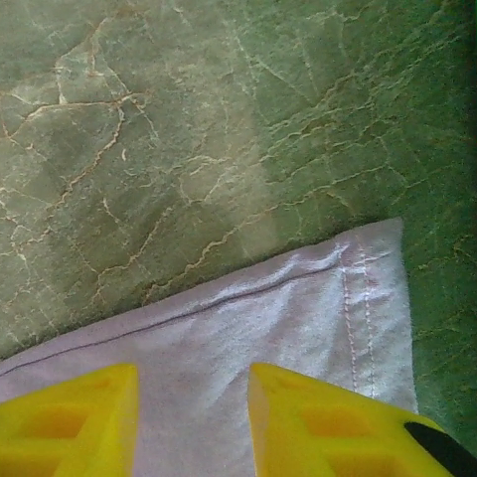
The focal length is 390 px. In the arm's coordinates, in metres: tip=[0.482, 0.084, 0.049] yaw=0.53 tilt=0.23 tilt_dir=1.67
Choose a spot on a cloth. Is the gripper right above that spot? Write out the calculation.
Cloth: pixel (319, 310)
Spot straight below the gripper: (186, 328)
Offset right in the picture ≈ 0.042 m
Offset up in the picture ≈ 0.003 m
Picture right, in the arm's axes = (cos(yaw), sin(yaw)) = (cos(0.53), sin(0.53)) = (0.863, 0.506)
Picture up, in the arm's axes = (-sin(yaw), cos(yaw)) = (-0.506, 0.863)
Move = offset right × picture right + offset up × picture up = 0.042 × (0.863, 0.506) + 0.003 × (-0.506, 0.863) = (0.035, 0.024) m
New position = tip + move = (0.482, 0.084) + (0.035, 0.024) = (0.517, 0.108) m
Distance to move = √(0.035² + 0.024²) = 0.042 m
Lined up (within 0.02 m)? 0.042 ≥ 0.02, so no
